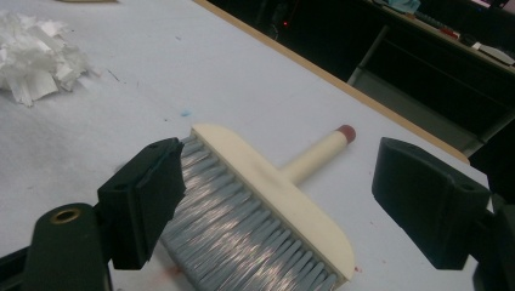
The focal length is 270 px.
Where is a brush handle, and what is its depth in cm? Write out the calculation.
Location: (307, 161)
Opposite edges: (313, 145), (325, 162)
Size in pixels = sqrt((325 - 313)^2 + (162 - 145)^2) = 21 px
Physical size ≈ 2.1 cm
Depth = focal length * physical size / size in pixels = 270 * 2.1 / 21 = 27.0 cm
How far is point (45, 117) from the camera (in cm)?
20.2
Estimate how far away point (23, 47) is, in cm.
20.2
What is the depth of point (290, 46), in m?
1.967
